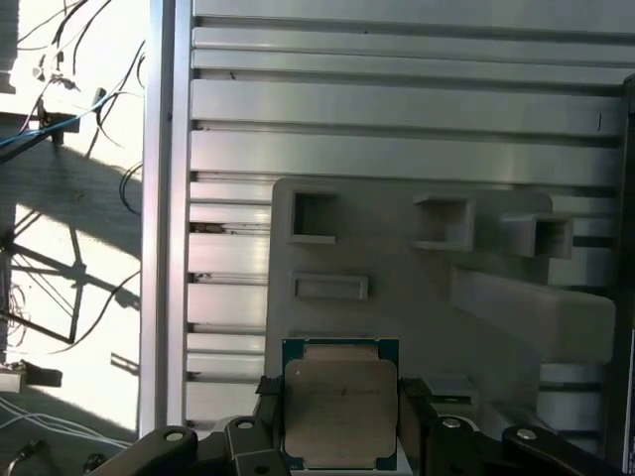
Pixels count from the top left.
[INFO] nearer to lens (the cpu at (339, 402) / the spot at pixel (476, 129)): The cpu at (339, 402).
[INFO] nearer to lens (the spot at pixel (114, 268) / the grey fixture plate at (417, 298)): The grey fixture plate at (417, 298).
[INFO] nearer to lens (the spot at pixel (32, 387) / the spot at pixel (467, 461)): The spot at pixel (467, 461).
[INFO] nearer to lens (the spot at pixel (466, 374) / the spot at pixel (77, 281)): The spot at pixel (466, 374).
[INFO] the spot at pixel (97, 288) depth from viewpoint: 1135 mm.
